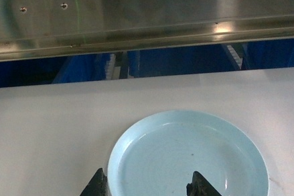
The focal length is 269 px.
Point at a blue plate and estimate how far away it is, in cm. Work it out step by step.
Pixel: (188, 166)
Edges: (107, 168), (266, 168)
Size in the image = 266 - 107 = 159 px
Actual size: about 18.5 cm
Depth = focal length * actual size / size in the image = 269 * 18.5 / 159 = 31.3 cm
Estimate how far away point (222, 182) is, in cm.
31.5
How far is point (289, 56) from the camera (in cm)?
66.9
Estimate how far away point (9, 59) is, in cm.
41.4
